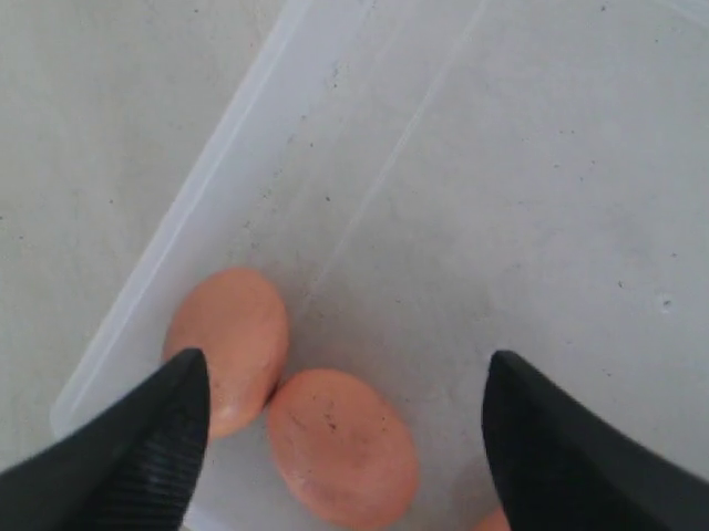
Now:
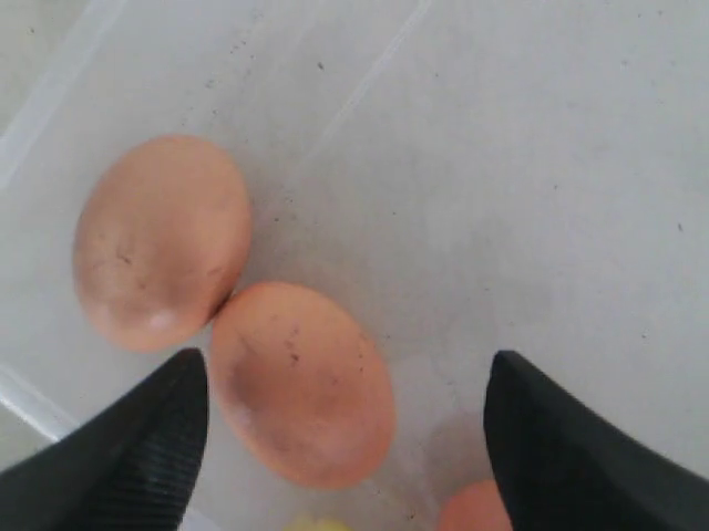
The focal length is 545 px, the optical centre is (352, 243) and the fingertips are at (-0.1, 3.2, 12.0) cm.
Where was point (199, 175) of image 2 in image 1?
[248, 296]
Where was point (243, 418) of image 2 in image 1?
[298, 478]
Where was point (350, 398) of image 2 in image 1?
[379, 453]
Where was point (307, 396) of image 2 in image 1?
[345, 455]
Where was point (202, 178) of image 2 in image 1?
[250, 299]
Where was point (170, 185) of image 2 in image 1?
[228, 307]
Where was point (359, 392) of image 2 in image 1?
[385, 447]
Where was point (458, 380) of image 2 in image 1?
[469, 429]
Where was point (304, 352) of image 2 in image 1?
[339, 420]
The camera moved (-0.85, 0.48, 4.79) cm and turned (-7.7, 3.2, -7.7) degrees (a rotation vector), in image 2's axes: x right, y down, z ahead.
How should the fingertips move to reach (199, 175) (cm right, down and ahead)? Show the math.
In image 1: (248, 296)
Lens distortion: small
Corrected for the turn = (248, 296) rotated by (7.7, -3.2, 7.7) degrees = (215, 206)
Shift in y = 206 − 175 = 31 px
Pixels from centre = 206 − 243 = -37 px
Depth = (focal length × move down − pixels from centre × move ahead) / shift = (545 × 0.48 − (-37) × 4.79) / 31 = (261.6 − (-177.23)) / 31 = 438.83 / 31 = 14.2 cm
Right of the camera = (x − centre x) × depth / focal length = (199 − 352) × 14.2 / 545 = -4.0 cm
Down from the camera = (y − centre y) × depth / focal length = (175 − 243) × 14.2 / 545 = -1.8 cm
Offset = (right, down, depth) − fingertips = (-4.0, -1.8, 14.2) − (-0.1, 3.2, 12.0) = (-3.9, -5.0, 2.2) cm
Between the fingers? no
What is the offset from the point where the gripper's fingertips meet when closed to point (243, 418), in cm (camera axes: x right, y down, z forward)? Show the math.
In image 1: (298, 478)
Lens distortion: small
Corrected for the turn = (298, 478) rotated by (7.7, -3.2, 7.7) degrees = (245, 386)
Shift in y = 386 − 418 = -32 px
Pixels from centre = 386 − 243 = 143 px
Depth = (focal length × move down − pixels from centre × move ahead) / shift = (545 × 0.48 − 143 × 4.79) / (-32) = (261.6 − 684.97) / (-32) = -423.37 / (-32) = 13.2 cm
Right of the camera = (x − centre x) × depth / focal length = (243 − 352) × 13.2 / 545 = -2.6 cm
Down from the camera = (y − centre y) × depth / focal length = (418 − 243) × 13.2 / 545 = 4.2 cm
Offset = (right, down, depth) − fingertips = (-2.6, 4.2, 13.2) − (-0.1, 3.2, 12.0) = (-2.5, 1.0, 1.2) cm
Between the fingers? maybe
